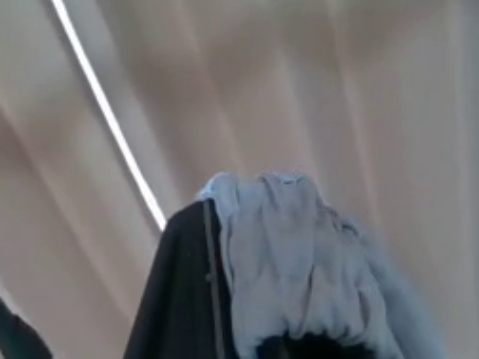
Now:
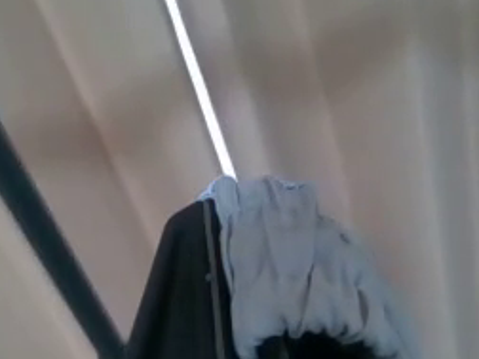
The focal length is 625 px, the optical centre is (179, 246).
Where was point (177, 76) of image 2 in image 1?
[78, 86]
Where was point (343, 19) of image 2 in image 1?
[222, 30]
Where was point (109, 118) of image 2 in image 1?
[22, 125]
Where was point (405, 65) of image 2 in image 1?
[283, 69]
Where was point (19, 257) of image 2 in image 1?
out of view
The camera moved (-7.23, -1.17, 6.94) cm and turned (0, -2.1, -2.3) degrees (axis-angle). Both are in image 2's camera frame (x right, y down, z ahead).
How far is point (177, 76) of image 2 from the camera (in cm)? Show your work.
In image 1: (78, 86)
Lens distortion: small
With the camera's turn undone = (78, 86) rotated by (0, 2.1, 2.3) degrees = (108, 83)
Shift in x = 108 − 177 = -69 px
Pixels from centre = 108 − 179 = -71 px
Depth = (focal length × move right − pixels from centre × move ahead) / shift = (625 × (-7.23) − (-71) × 6.94) / (-69) = (-4518.75 − (-492.74)) / (-69) = -4026.01 / (-69) = 58.3 cm
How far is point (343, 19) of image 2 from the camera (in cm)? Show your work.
In image 1: (222, 30)
Lens distortion: small
With the camera's turn undone = (222, 30) rotated by (0, 2.1, 2.3) degrees = (254, 32)
Shift in x = 254 − 343 = -89 px
Pixels from centre = 254 − 179 = 75 px
Depth = (focal length × move right − pixels from centre × move ahead) / shift = (625 × (-7.23) − 75 × 6.94) / (-89) = (-4518.75 − 520.5) / (-89) = -5039.25 / (-89) = 56.6 cm
